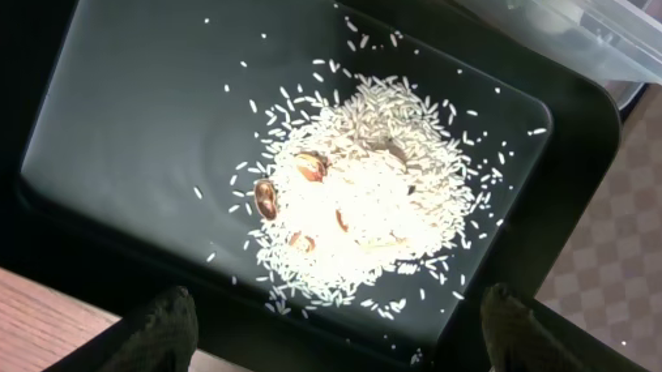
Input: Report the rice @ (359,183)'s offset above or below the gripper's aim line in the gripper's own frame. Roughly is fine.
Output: It's 0.03m down in the gripper's frame.
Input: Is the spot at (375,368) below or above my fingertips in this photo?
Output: The spot at (375,368) appears below the fingertips in the photo.
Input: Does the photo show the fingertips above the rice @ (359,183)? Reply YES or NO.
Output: NO.
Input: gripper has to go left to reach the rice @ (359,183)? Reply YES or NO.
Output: NO
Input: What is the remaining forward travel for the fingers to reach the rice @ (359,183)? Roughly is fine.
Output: 0.12m ahead.
